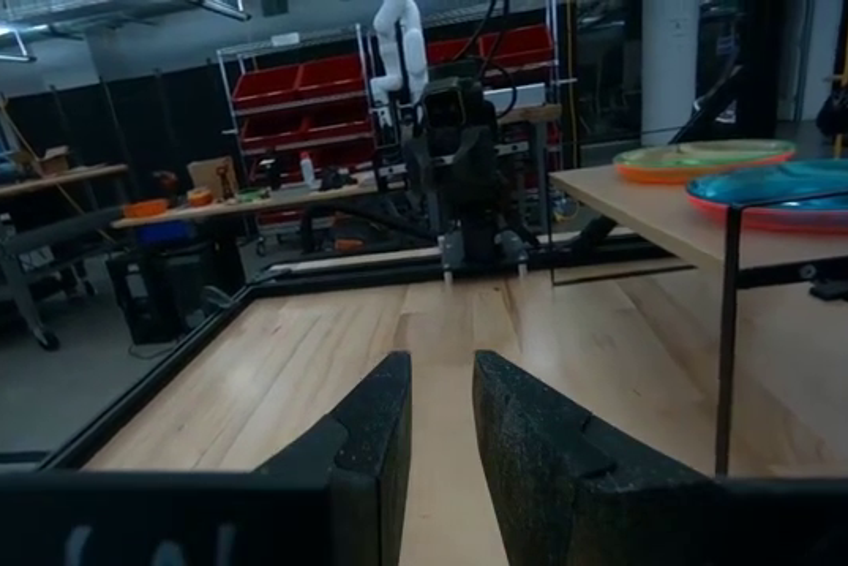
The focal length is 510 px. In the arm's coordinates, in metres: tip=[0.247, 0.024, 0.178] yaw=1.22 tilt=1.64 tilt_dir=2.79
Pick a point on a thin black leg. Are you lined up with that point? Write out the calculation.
Thin black leg: at (725, 348)
Where the gripper would land if it went straight down: below the picture
Offset right in the picture ≈ 0.158 m
Offset up in the picture ≈ 0.163 m
Picture right, in the arm's axes = (cos(yaw), sin(yaw)) = (cos(1.22), sin(1.22)) = (0.344, 0.939)
Picture up, in the arm's axes = (-sin(yaw), cos(yaw)) = (-0.939, 0.344)
Move = offset right × picture right + offset up × picture up = 0.158 × (0.344, 0.939) + 0.163 × (-0.939, 0.344) = (-0.099, 0.204) m
New position = tip + move = (0.247, 0.024) + (-0.099, 0.204) = (0.148, 0.228) m
Length of the move = √((-0.099)² + 0.204²) = 0.227 m
Lined up (within 0.02 m)? 0.227 ≥ 0.02, so no
